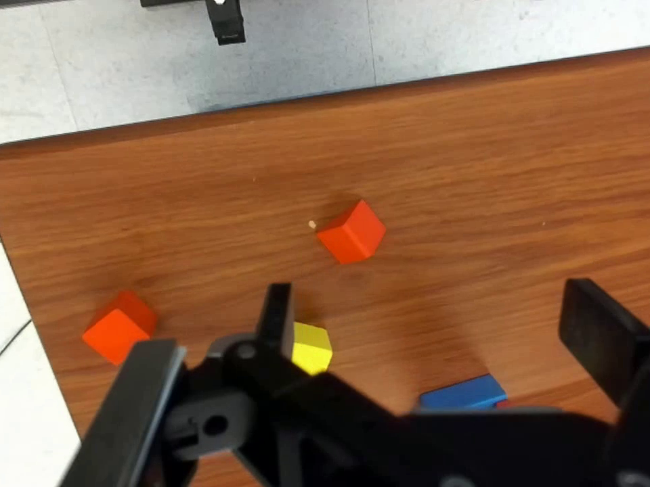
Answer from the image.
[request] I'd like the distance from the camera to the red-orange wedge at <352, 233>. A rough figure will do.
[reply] 0.31 m
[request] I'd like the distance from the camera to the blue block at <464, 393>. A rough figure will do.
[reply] 0.38 m
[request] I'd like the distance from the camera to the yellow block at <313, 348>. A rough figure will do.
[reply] 0.33 m
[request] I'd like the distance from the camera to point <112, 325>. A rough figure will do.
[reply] 0.30 m
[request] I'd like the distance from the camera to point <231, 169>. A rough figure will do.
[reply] 0.31 m
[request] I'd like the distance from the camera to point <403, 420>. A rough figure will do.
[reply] 0.08 m
